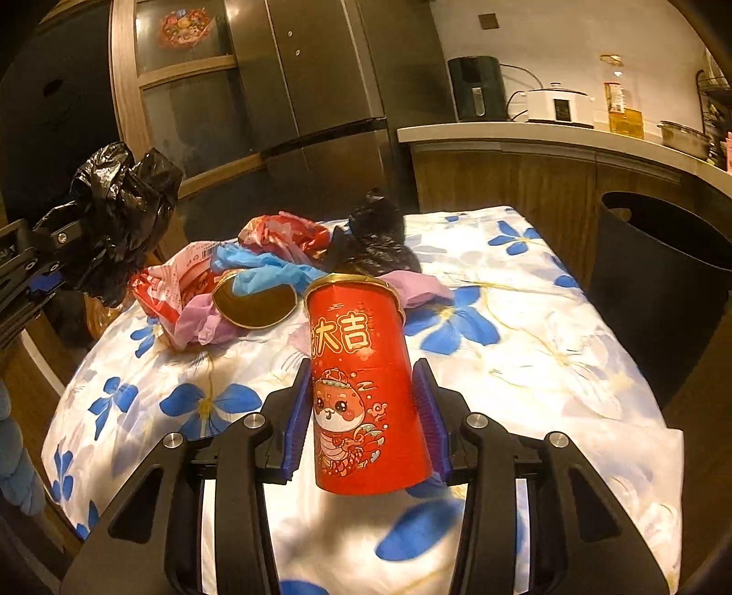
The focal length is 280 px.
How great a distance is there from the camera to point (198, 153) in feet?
3.332

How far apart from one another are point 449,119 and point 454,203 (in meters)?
0.547

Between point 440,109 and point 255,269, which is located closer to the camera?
point 255,269

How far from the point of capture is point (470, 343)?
20.3 centimetres

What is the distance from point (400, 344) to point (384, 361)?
0.014 metres

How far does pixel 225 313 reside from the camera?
24.1 cm

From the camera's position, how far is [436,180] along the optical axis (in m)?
0.873

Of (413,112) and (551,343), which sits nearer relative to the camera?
(551,343)

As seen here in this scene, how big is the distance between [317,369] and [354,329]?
0.020 metres

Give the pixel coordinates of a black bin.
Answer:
(659,256)

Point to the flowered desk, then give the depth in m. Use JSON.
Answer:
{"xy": [549, 366], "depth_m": 0.168}

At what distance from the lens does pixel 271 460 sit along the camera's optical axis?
0.207ft

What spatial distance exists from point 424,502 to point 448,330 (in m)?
0.132

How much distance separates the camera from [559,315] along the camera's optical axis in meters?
0.211

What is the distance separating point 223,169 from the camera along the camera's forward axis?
1103mm

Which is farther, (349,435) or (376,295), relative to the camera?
(376,295)

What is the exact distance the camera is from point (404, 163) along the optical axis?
2.914 feet

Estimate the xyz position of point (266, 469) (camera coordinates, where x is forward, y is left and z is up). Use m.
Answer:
(0.061, 0.025, -0.044)

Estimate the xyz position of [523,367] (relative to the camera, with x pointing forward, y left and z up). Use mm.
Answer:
(174, -113, -48)
